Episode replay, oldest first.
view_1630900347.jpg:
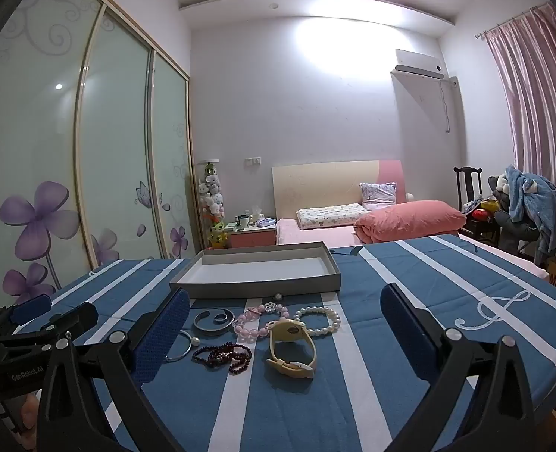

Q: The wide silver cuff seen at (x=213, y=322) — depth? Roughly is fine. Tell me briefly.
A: About 0.3 metres.
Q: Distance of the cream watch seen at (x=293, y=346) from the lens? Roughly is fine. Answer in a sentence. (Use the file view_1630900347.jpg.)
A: It's roughly 0.3 metres from the lens.
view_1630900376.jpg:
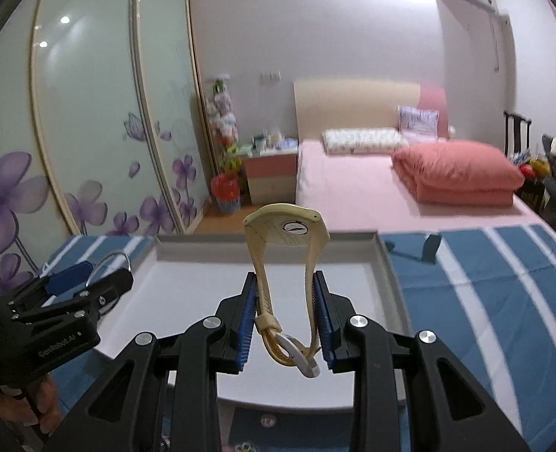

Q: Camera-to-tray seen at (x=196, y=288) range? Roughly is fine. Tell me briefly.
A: 0.3 metres.
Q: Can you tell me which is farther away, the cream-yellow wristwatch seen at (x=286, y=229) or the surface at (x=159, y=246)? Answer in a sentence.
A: The surface at (x=159, y=246) is deeper.
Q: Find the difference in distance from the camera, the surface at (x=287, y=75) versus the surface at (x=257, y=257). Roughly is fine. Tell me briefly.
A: Approximately 1.6 metres.
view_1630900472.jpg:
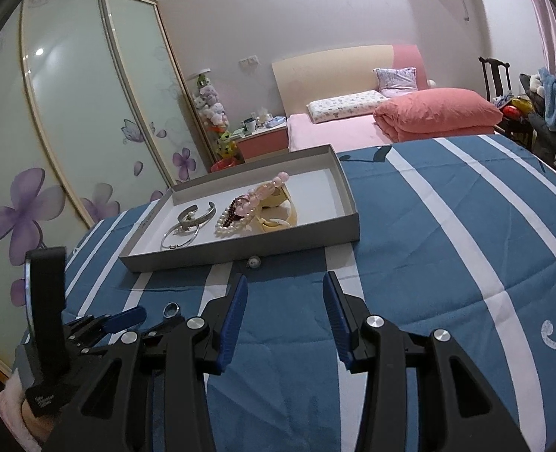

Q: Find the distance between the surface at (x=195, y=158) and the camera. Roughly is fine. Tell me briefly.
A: Somewhere near 2.0 metres.
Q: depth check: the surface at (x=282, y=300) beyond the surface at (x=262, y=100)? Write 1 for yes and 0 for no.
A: 0
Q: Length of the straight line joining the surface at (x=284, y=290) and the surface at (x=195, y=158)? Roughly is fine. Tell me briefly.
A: Around 2.1 metres, point to point.
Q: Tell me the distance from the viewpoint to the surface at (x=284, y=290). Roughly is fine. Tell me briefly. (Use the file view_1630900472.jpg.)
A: Roughly 0.2 metres.
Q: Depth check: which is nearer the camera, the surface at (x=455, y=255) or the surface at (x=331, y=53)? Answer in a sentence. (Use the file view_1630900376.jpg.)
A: I'd say the surface at (x=455, y=255).
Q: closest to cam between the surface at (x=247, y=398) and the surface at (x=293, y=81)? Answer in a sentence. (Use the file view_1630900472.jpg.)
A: The surface at (x=247, y=398) is closer.
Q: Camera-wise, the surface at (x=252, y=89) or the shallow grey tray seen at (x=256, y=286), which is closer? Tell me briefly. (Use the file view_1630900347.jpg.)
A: Looks like the shallow grey tray seen at (x=256, y=286).
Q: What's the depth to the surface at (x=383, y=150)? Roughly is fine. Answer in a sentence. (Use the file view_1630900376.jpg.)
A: It's roughly 1.5 metres from the lens.
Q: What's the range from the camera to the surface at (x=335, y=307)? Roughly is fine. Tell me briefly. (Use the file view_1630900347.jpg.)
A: 0.3 metres, roughly.
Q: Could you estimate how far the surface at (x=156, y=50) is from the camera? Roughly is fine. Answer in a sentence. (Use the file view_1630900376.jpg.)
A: The depth is 1.1 metres.
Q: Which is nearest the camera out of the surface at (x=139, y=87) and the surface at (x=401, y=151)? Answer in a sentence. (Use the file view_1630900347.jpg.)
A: It's the surface at (x=139, y=87).
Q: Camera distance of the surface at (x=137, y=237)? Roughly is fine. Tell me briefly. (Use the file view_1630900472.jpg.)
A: Roughly 0.3 metres.
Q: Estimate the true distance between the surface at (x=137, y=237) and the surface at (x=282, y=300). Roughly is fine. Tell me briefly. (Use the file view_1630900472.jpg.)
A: approx 0.3 metres
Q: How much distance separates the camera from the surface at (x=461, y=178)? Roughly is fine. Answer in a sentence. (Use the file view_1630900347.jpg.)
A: The surface at (x=461, y=178) sits about 2.0 metres away.
